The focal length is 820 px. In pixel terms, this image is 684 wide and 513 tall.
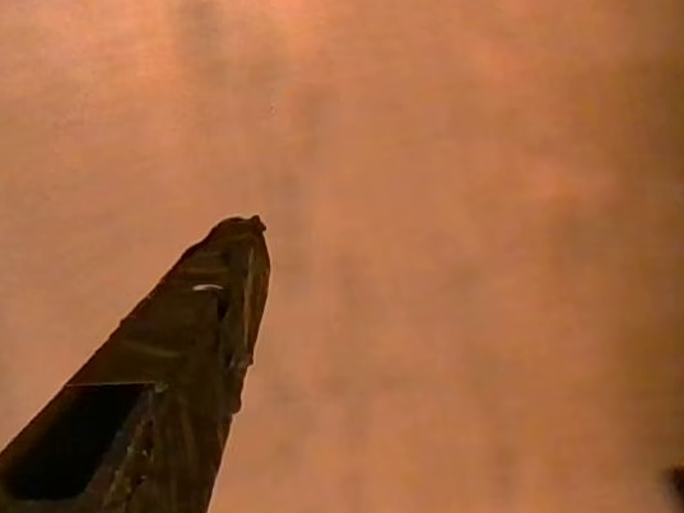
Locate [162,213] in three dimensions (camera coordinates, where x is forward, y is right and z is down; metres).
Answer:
(0.419, -0.083, -0.020)

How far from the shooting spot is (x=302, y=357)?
0.446m

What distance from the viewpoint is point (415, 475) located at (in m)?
0.473

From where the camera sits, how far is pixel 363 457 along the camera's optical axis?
1.536 feet

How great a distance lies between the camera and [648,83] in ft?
1.286

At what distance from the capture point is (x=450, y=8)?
38.3cm

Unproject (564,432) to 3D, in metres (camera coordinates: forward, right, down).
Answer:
(0.463, 0.130, 0.103)

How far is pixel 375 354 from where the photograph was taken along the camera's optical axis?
1.461 feet

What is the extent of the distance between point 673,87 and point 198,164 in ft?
0.768

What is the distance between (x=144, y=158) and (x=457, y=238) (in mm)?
153

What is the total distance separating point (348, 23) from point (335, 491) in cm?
25.8

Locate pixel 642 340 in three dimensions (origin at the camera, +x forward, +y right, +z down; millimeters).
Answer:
(442, 169, 47)

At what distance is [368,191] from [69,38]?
0.145 m

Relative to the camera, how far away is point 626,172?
0.408 meters

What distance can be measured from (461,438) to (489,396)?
31 mm

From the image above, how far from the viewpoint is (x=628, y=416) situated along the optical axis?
0.460 metres

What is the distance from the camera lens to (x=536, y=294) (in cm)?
43.3
